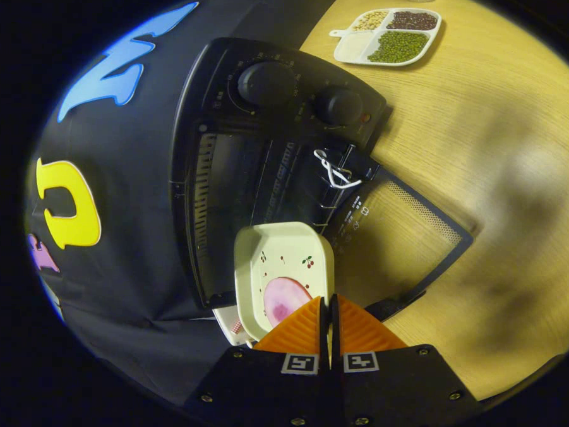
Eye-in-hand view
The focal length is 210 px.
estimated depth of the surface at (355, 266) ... 221 millimetres
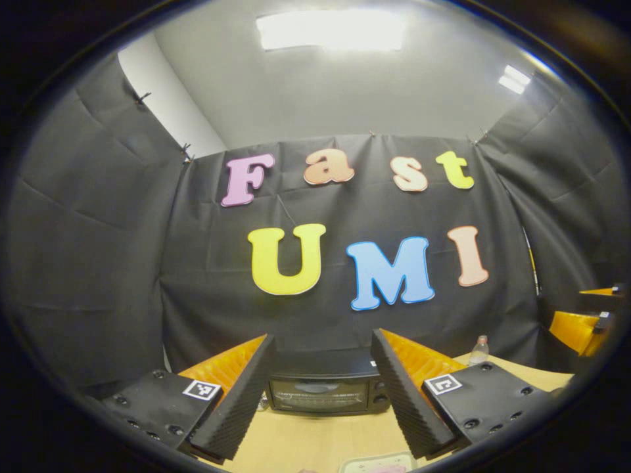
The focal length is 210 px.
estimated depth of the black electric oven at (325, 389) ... 416 millimetres
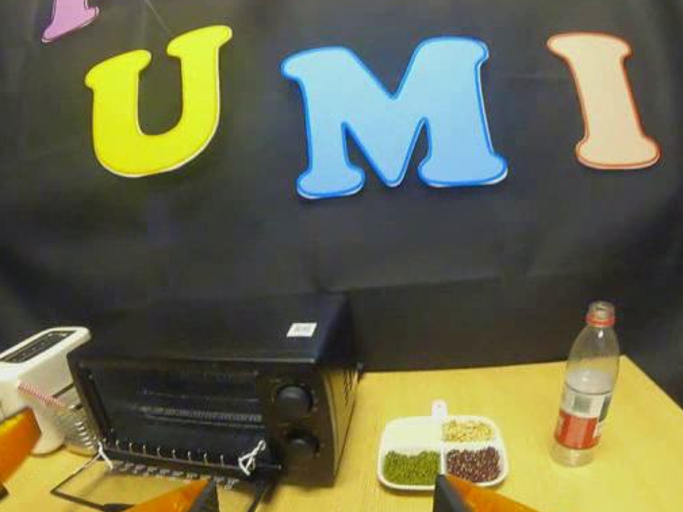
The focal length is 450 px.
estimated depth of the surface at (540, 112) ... 619 millimetres
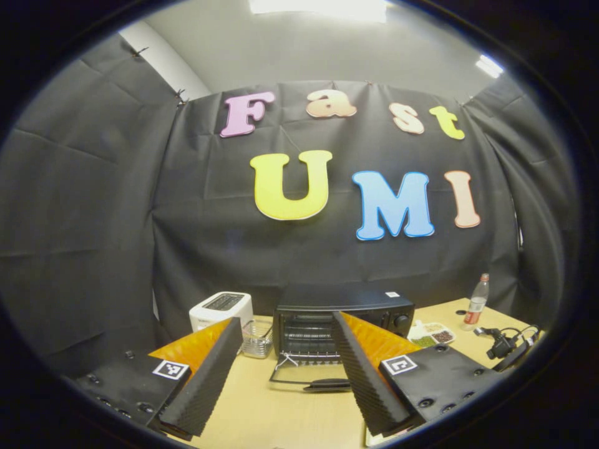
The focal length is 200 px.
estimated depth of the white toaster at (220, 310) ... 470 millimetres
